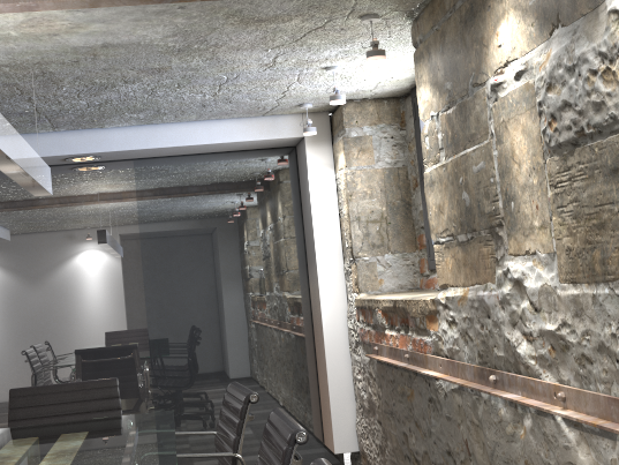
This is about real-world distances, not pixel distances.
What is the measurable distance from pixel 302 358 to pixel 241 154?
130 centimetres

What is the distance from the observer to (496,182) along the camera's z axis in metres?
3.13

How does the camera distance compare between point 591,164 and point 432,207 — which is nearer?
point 591,164

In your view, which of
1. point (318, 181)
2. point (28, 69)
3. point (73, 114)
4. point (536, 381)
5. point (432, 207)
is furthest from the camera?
point (318, 181)

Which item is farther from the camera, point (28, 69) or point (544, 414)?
point (28, 69)

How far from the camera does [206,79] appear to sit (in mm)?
4694

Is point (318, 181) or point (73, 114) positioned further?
point (318, 181)

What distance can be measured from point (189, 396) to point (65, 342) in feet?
2.65

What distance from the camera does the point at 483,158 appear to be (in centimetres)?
324

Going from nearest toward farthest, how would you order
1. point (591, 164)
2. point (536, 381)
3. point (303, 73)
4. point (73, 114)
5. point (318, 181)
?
point (591, 164) → point (536, 381) → point (303, 73) → point (73, 114) → point (318, 181)

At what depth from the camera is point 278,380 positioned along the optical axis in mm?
6175

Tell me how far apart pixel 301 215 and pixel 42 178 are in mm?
2622

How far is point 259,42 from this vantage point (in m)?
4.09

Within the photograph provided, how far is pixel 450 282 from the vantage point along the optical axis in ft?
12.3

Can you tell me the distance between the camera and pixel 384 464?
5.21m

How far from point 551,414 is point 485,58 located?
1085 millimetres

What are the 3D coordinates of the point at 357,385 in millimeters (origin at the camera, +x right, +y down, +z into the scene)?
(267, 850, 5685)

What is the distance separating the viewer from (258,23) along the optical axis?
3796 millimetres

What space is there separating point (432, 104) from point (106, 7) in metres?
1.23

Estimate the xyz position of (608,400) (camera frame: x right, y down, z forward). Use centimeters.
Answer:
(70, 39, 241)

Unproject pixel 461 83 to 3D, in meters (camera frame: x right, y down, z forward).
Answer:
(0.50, -0.49, 3.41)

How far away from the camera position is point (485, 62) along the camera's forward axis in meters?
3.15

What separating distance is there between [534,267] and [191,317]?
3513 mm
